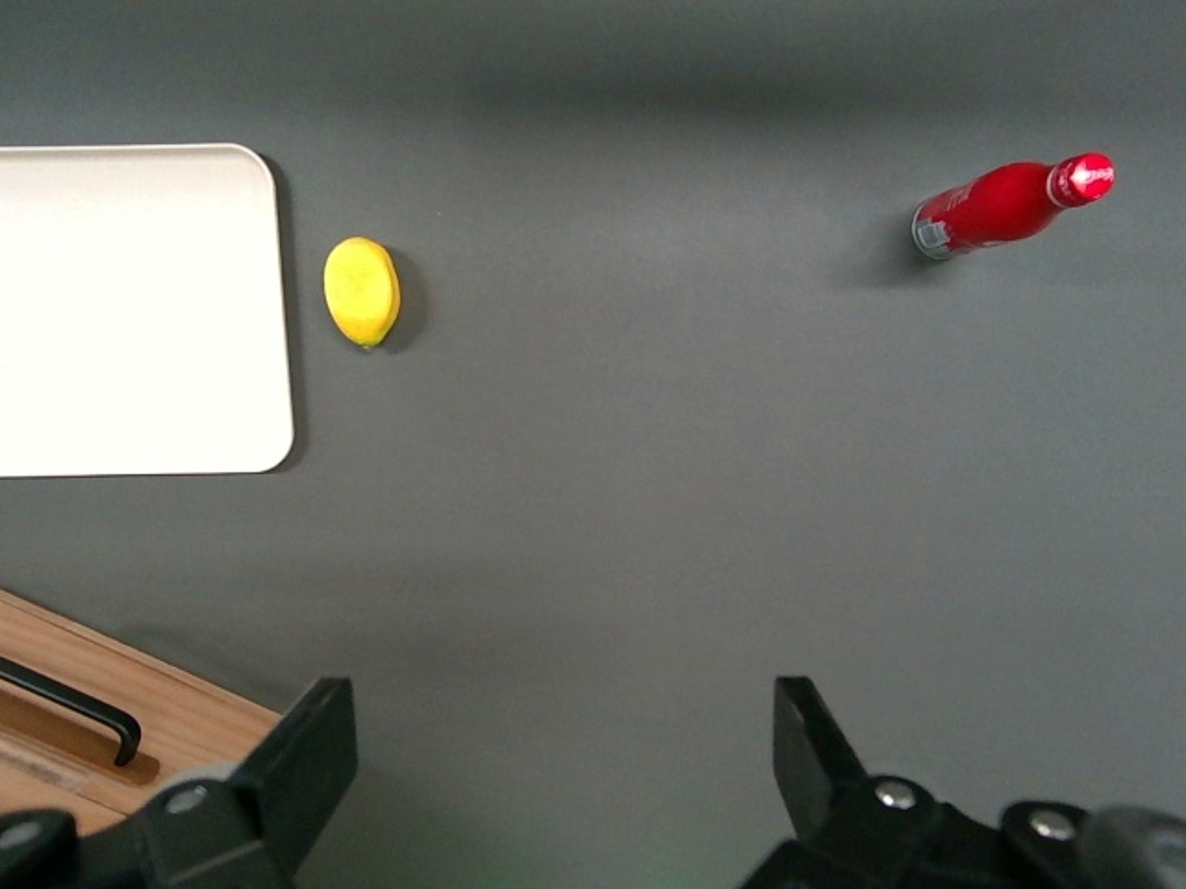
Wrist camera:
[request] Listing them right to left as the camera sees them, which should I name first, the handle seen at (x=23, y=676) or the yellow lemon?
[reply] The yellow lemon.
[request] Shifting the yellow lemon which way, left or right in the camera view, would widen the horizontal gap between it and the handle?
[reply] Right.
